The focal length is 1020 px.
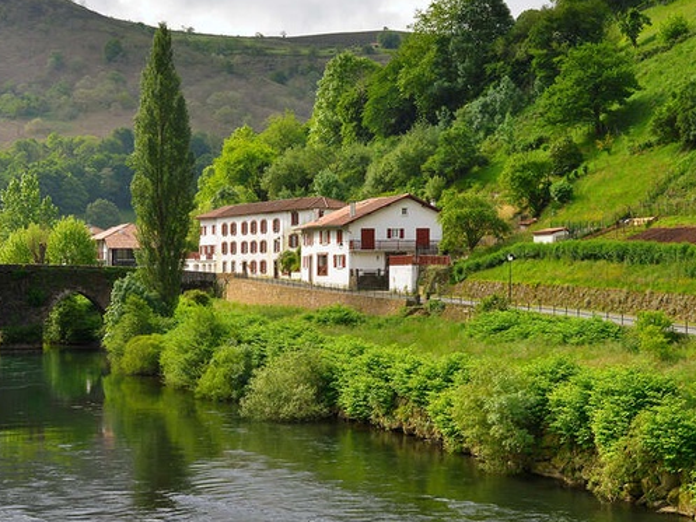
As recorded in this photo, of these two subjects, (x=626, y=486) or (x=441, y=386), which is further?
(x=441, y=386)

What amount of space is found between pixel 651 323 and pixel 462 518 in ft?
51.2

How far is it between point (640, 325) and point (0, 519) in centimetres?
2548

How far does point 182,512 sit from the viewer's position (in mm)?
31943

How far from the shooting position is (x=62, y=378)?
65.9 metres

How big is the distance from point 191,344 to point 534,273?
2091 cm

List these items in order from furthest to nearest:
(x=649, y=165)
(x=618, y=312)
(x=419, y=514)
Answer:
(x=649, y=165), (x=618, y=312), (x=419, y=514)

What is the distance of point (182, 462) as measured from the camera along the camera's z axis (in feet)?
129

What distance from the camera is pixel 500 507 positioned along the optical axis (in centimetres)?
3147

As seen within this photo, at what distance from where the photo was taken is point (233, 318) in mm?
62777

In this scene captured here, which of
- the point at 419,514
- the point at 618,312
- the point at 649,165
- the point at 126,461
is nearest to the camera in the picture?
the point at 419,514

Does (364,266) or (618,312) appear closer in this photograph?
(618,312)

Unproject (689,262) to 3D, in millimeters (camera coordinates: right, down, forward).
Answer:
(17739, 80, 52480)

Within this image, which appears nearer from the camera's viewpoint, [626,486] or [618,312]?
[626,486]

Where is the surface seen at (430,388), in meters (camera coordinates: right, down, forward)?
(3.34, 5.13, 41.43)

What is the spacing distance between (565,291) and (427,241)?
73.2 feet

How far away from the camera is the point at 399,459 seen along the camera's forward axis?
38380 millimetres

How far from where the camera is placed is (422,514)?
3094 cm

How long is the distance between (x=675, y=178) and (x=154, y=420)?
39.8m

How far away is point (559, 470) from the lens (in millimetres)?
34753

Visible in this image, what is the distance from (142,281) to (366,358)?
3103 centimetres

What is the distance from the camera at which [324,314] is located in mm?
61076

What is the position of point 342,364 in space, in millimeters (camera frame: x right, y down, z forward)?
(-244, 4734, 47182)
